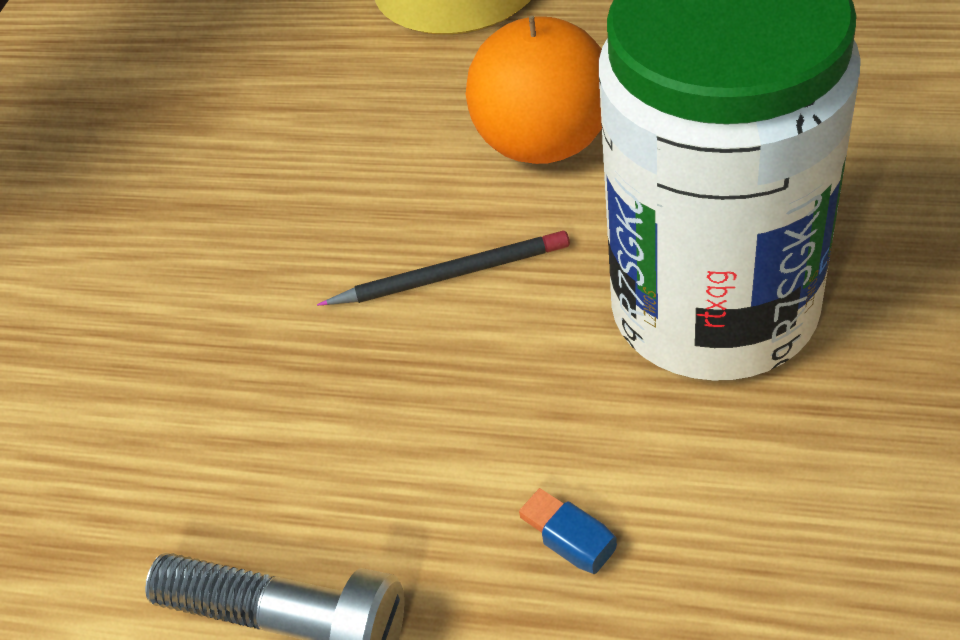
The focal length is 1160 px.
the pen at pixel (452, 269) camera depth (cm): 53
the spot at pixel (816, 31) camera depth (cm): 37
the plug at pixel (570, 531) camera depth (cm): 43
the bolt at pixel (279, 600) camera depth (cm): 41
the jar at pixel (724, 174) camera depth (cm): 38
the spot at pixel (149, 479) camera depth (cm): 48
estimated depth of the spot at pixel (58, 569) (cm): 46
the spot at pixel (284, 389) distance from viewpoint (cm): 50
